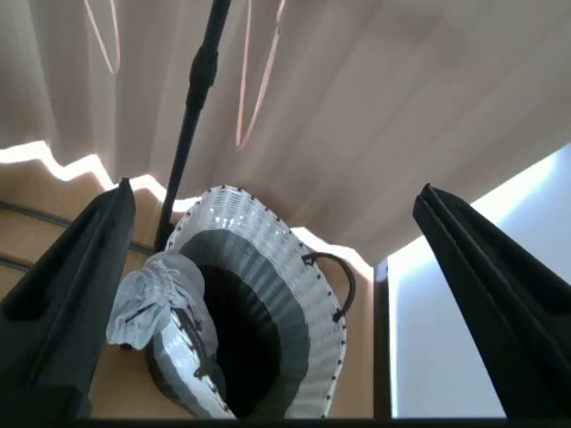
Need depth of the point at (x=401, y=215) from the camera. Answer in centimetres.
Maybe 117.9 centimetres.
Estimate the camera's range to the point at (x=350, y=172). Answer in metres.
It's roughly 1.066 metres from the lens.
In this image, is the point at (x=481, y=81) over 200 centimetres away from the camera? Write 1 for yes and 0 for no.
0
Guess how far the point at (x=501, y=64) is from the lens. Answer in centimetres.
I'd say 77.2 centimetres.
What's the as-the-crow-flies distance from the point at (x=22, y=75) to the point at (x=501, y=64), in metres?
Estimated: 1.016 metres.
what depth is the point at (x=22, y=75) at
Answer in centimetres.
84.0 centimetres or so.
